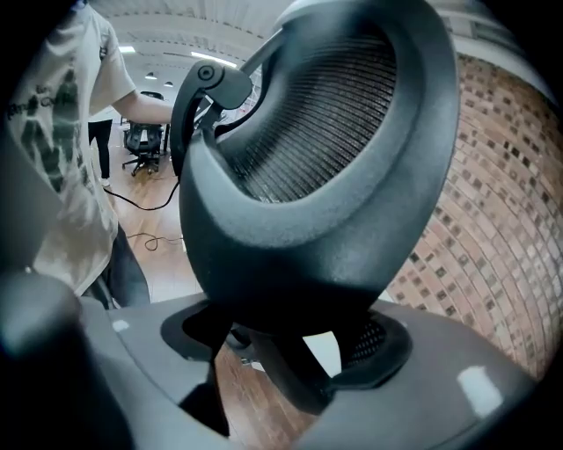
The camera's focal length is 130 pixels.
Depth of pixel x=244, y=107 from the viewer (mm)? about 1868 mm
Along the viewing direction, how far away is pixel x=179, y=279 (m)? about 0.830 m
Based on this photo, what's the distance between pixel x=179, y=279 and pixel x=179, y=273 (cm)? about 4.5 cm
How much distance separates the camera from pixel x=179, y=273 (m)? about 0.856 m
